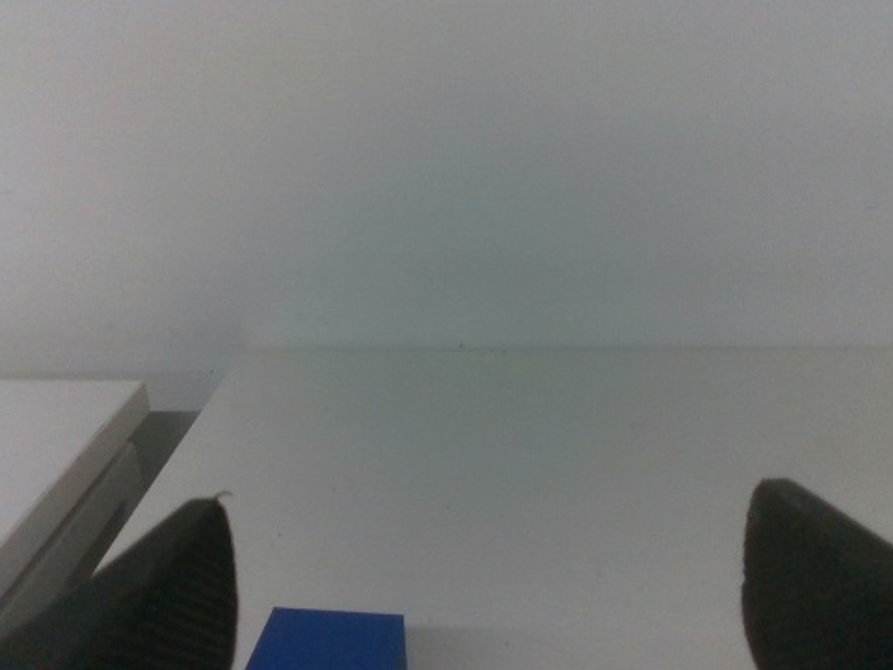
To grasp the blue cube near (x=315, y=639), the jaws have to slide left.
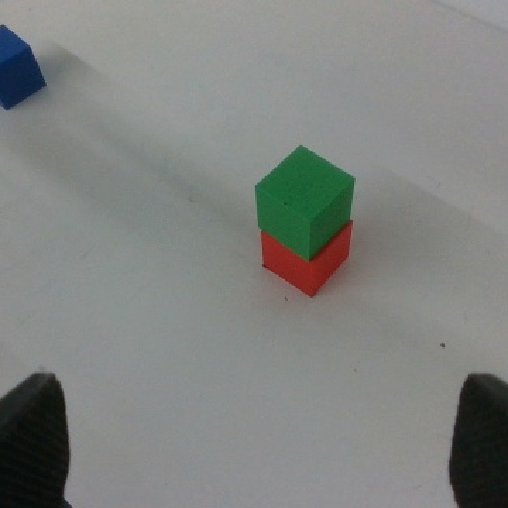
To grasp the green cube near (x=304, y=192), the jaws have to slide right.
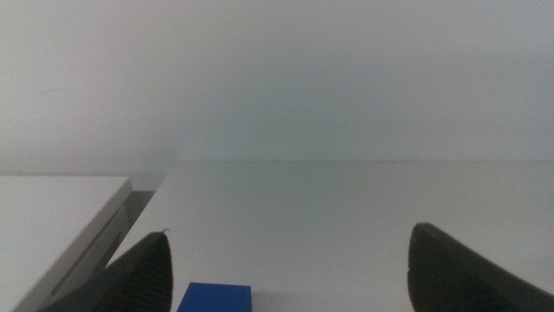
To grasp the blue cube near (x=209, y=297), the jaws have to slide left.
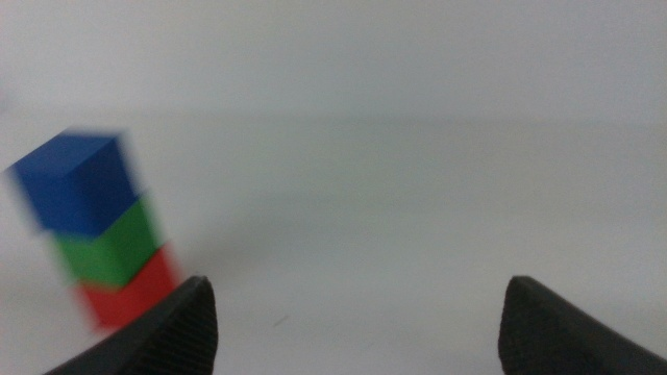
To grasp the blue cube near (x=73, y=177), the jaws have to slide left.
